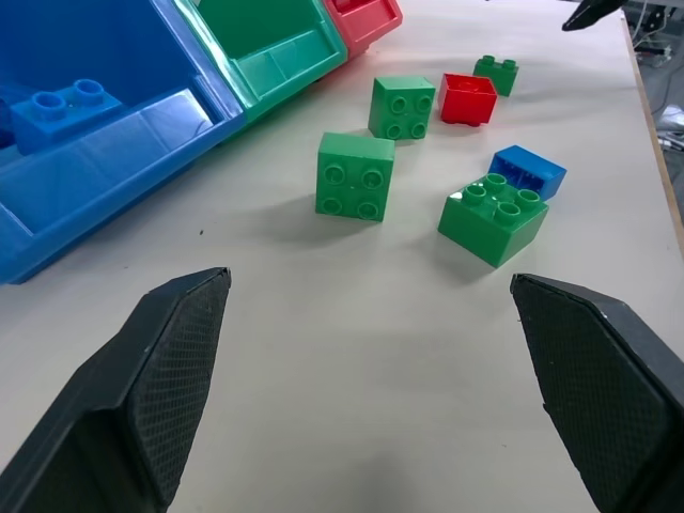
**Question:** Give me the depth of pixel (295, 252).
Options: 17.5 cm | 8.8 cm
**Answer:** 17.5 cm

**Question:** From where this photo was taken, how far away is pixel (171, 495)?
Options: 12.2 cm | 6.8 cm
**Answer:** 6.8 cm

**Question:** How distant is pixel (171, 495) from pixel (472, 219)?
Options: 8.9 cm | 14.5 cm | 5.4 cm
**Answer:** 14.5 cm

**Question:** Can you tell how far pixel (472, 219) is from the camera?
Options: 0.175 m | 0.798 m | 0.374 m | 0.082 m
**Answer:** 0.175 m

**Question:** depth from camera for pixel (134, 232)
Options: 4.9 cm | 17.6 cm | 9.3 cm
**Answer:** 17.6 cm

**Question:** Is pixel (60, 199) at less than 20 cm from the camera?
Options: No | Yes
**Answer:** Yes

